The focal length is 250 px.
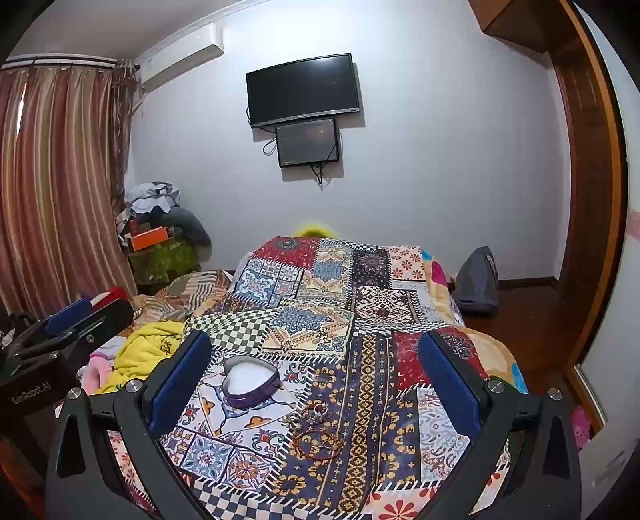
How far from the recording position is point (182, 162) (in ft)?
5.60

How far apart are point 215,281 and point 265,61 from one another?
1552 mm

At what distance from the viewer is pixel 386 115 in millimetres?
1319

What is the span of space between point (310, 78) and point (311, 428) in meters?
1.72

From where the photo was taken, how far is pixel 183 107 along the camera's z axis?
1.53 meters

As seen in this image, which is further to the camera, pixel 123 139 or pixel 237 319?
pixel 123 139

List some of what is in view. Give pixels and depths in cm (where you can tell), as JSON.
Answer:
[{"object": "bead bracelet", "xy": [318, 444]}, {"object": "dark bag", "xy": [478, 284], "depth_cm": 129.6}]

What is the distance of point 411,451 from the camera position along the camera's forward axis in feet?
0.69

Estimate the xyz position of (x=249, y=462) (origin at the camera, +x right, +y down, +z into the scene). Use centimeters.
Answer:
(-8.1, 25.6, 23.7)

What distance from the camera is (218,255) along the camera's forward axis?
6.418 feet

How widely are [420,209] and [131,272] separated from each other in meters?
2.24

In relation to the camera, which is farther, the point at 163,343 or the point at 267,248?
the point at 267,248

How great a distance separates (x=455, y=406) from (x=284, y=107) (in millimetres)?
1698

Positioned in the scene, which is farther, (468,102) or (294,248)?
(468,102)

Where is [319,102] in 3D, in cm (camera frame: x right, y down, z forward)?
(4.2, -102.3, 131.4)

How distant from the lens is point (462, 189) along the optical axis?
1380mm

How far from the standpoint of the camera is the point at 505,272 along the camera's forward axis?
1.51 meters

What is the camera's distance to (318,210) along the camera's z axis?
1.66 metres
